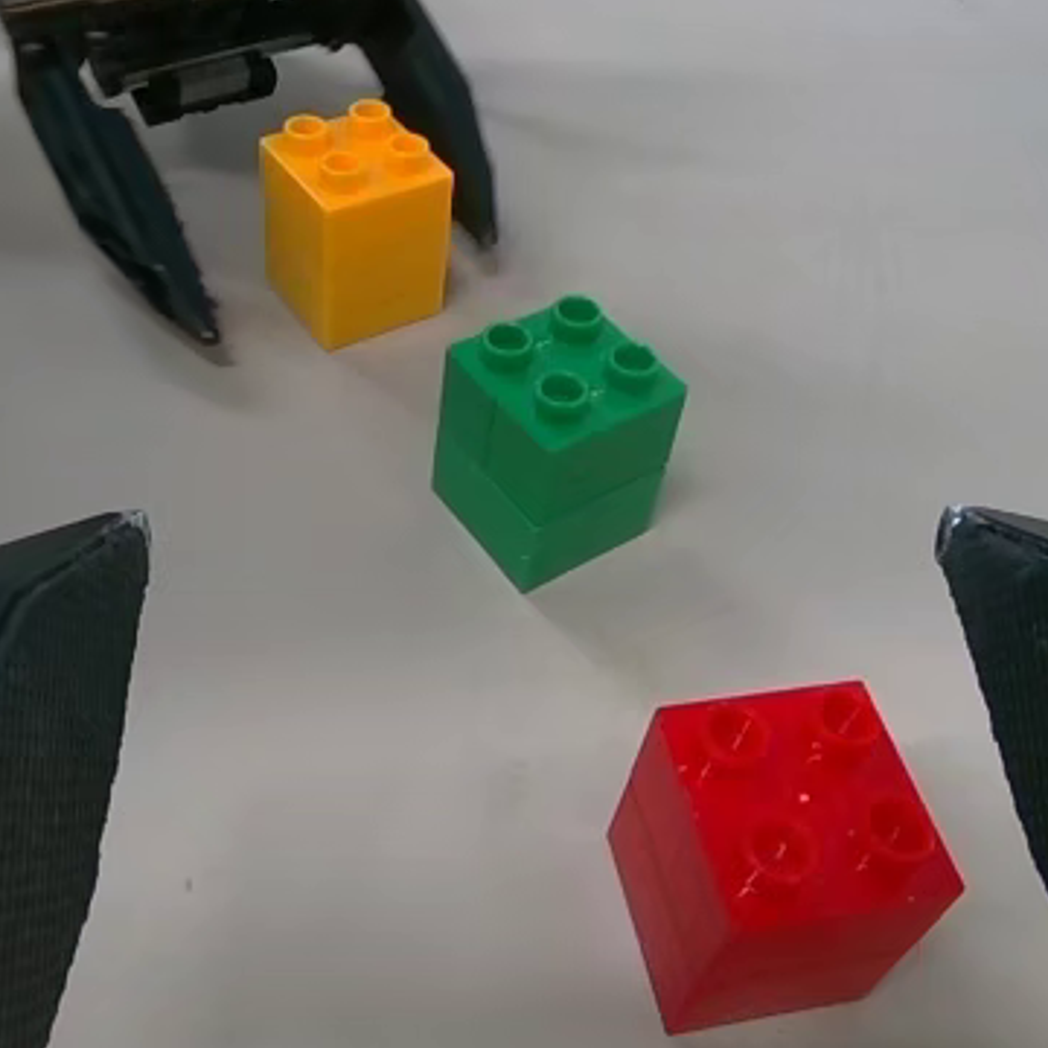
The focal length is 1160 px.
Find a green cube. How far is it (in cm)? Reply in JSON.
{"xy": [560, 438], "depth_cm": 18.4}
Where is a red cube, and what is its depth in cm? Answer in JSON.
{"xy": [784, 851], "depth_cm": 13.5}
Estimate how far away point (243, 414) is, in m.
0.23
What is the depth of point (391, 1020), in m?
0.15
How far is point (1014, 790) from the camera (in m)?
0.09
